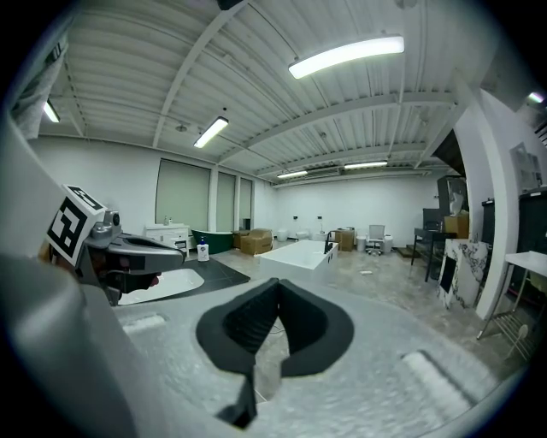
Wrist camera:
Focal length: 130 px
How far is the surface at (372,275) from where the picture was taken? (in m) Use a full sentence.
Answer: The surface at (372,275) sits 1.96 m from the camera.
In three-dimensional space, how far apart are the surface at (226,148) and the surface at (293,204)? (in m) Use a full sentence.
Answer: The direct distance between the surface at (226,148) and the surface at (293,204) works out to 3.62 m.
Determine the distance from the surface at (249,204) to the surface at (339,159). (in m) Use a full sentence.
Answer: The distance of the surface at (249,204) from the surface at (339,159) is about 3.69 m.
